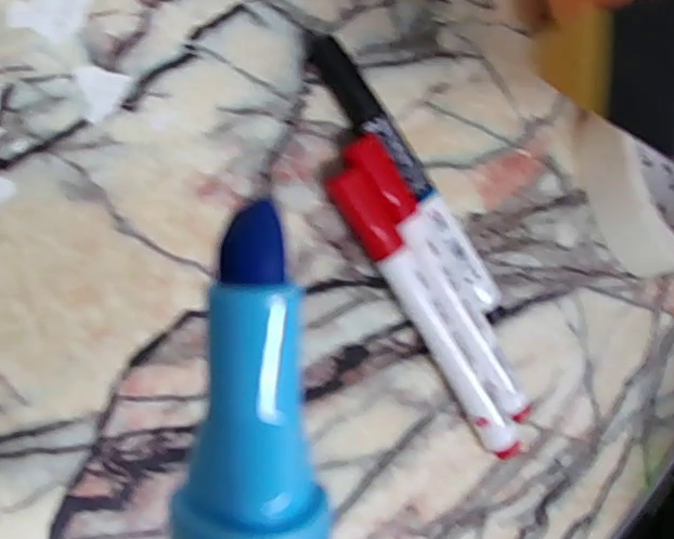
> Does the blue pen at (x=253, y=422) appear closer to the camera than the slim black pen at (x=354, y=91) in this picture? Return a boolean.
true
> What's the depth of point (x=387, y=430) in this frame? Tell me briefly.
The picture puts point (x=387, y=430) at a depth of 28.3 cm.
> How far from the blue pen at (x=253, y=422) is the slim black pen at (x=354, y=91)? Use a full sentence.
The slim black pen at (x=354, y=91) and the blue pen at (x=253, y=422) sit about 25.9 cm from each other.
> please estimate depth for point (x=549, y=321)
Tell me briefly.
Point (x=549, y=321) has a depth from the camera of 36.6 cm.
